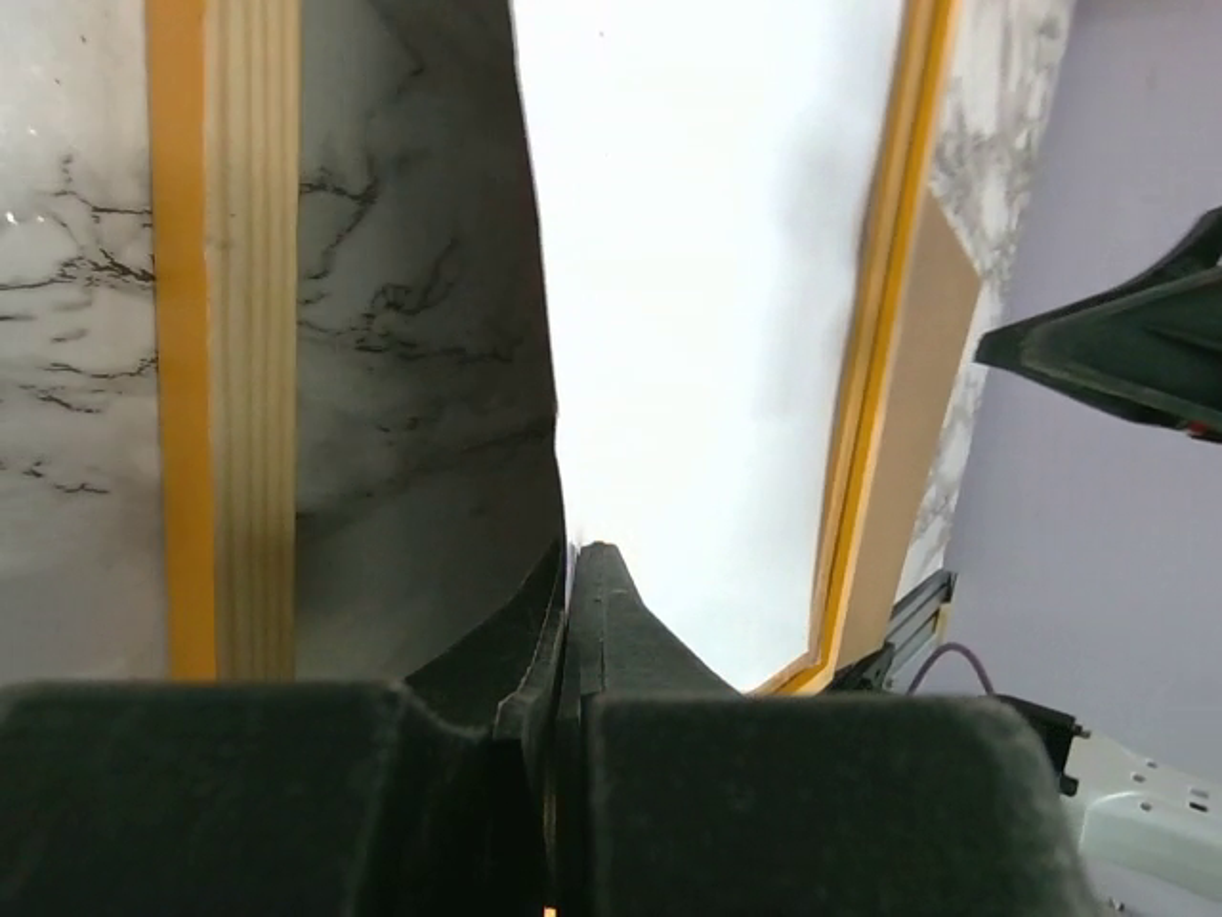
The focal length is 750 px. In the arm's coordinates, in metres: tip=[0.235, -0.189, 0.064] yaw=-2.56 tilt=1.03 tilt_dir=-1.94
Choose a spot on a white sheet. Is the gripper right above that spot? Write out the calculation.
White sheet: at (707, 132)
Spot straight below the gripper: (411, 501)
Gap right in the picture ≈ 0.123 m
Gap up in the picture ≈ 0.087 m
Picture right, in the arm's axes = (cos(yaw), sin(yaw)) = (cos(-2.56), sin(-2.56)) = (-0.836, -0.549)
Picture up, in the arm's axes = (-sin(yaw), cos(yaw)) = (0.549, -0.836)
Move = gap right * picture right + gap up * picture up = 0.123 * (-0.836, -0.549) + 0.087 * (0.549, -0.836) = (-0.055, -0.140) m
Goal = tip + move = (0.235, -0.189) + (-0.055, -0.140) = (0.180, -0.329) m
Length of the move = sqrt((-0.055)^2 + (-0.140)^2) = 0.150 m
Lined up (within 0.02 m)? 0.150 >= 0.02, so no
